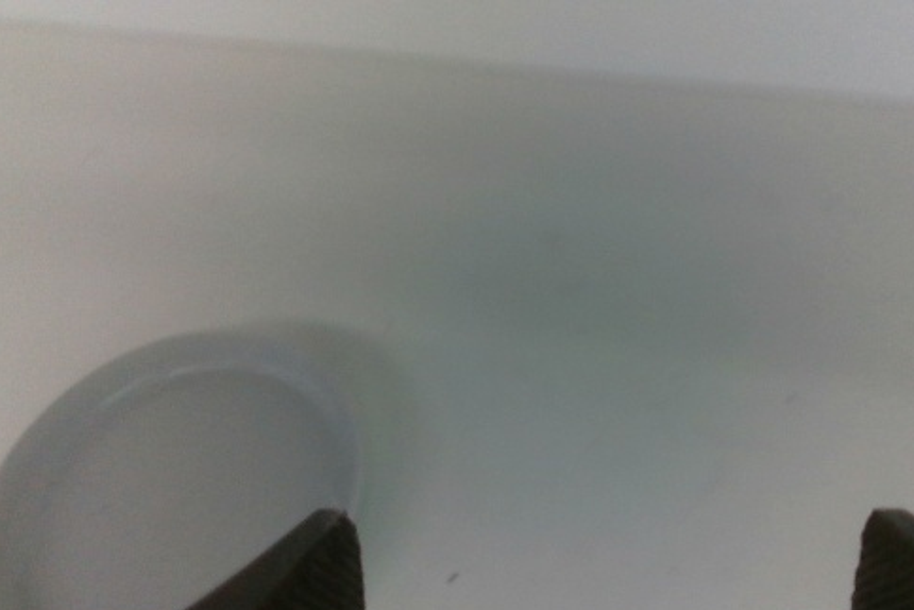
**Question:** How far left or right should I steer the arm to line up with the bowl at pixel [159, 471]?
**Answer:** Left: 22.0 cm.

